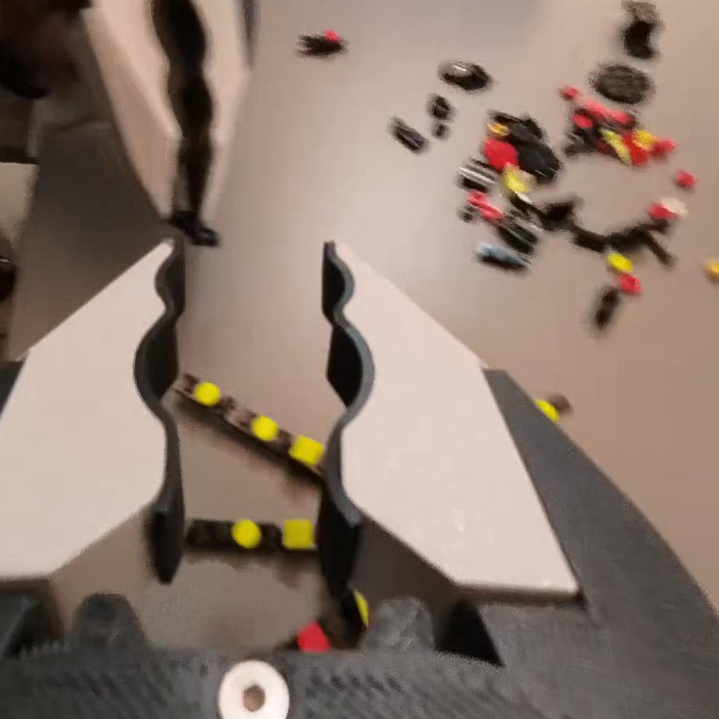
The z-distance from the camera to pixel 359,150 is 30cm.
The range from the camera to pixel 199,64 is 18cm.
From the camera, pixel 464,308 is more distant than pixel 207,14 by 8cm.
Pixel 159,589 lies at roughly 19cm from the camera.
